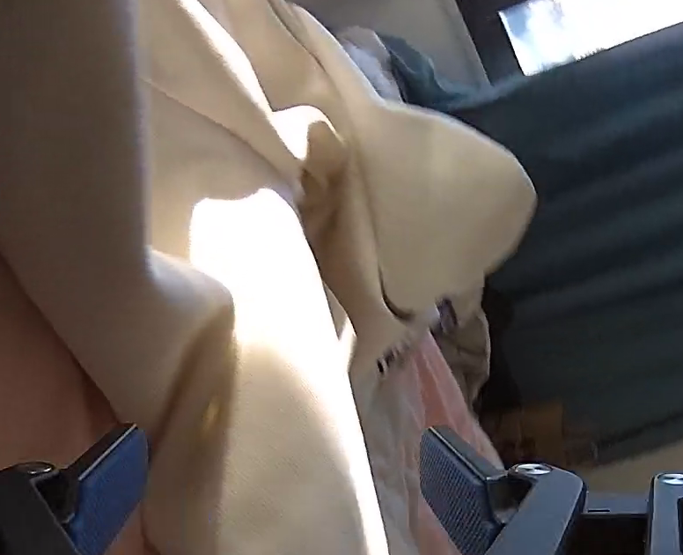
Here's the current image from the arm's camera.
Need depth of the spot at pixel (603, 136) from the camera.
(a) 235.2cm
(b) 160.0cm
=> (b)
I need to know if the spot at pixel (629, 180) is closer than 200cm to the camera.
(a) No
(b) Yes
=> (b)
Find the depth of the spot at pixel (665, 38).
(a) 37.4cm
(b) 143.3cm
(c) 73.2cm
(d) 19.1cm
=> (b)
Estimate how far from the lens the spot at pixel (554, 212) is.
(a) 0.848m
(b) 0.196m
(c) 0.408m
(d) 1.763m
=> (d)
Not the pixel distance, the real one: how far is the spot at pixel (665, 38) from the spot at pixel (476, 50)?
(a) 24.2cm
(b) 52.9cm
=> (b)
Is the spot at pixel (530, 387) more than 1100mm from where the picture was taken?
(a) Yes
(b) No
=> (a)
